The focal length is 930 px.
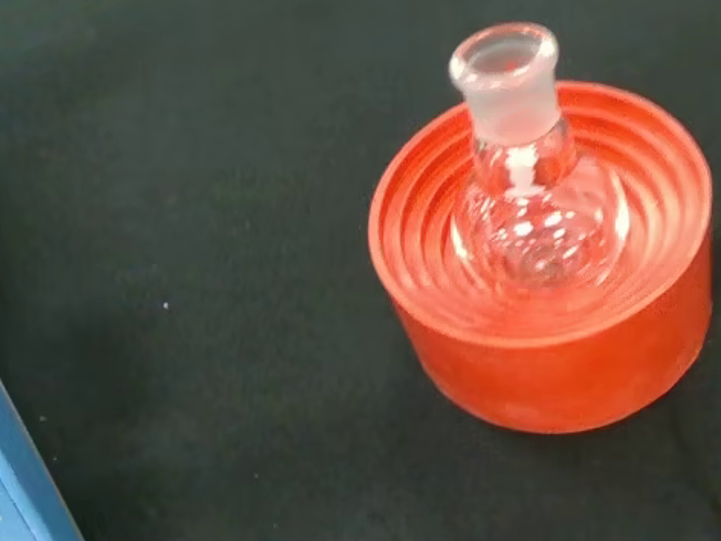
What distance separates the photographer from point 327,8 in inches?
15.63

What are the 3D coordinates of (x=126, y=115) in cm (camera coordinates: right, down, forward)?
(-9.7, -6.5, 39.3)

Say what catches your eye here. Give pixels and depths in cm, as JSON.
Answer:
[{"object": "ribbed stand", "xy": [555, 332], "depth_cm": 23.4}]

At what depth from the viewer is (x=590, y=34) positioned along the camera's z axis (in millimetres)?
350

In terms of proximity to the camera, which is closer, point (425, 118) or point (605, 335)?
point (605, 335)

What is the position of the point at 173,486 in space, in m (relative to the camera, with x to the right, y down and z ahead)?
(-0.057, 0.066, 0.294)

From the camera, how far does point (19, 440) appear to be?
0.277 m

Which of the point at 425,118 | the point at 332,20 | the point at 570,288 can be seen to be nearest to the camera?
the point at 570,288

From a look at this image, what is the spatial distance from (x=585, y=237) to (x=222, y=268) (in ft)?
0.458

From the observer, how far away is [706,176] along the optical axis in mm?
240

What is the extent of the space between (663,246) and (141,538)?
0.573 feet

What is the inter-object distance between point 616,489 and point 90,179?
9.26 inches

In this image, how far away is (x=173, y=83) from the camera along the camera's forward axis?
39.6 centimetres

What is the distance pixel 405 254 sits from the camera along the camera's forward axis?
0.264 meters

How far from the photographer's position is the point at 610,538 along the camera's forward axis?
0.819ft

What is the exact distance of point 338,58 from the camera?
37.9 cm

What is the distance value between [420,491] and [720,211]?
13.0 centimetres

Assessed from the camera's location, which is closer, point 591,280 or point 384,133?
point 591,280
